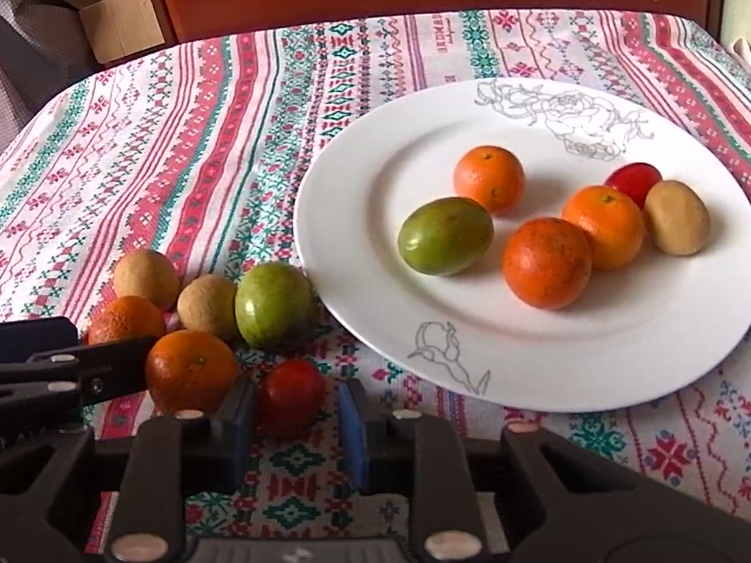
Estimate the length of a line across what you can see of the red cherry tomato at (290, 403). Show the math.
Actual size ≈ 2.4 cm
Opposite edges: (290, 360), (290, 437)
Apparent size = 437 - 360 = 77 px
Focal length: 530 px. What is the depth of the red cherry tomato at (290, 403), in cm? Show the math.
Depth = focal length × actual size / apparent size = 530 × 2.4 / 77 = 16.5 cm
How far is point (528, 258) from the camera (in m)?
0.165
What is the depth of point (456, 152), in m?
0.250
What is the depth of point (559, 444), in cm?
8.0
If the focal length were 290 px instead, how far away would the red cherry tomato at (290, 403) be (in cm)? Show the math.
Depth = focal length × actual size / apparent size = 290 × 2.4 / 77 = 9.0 cm
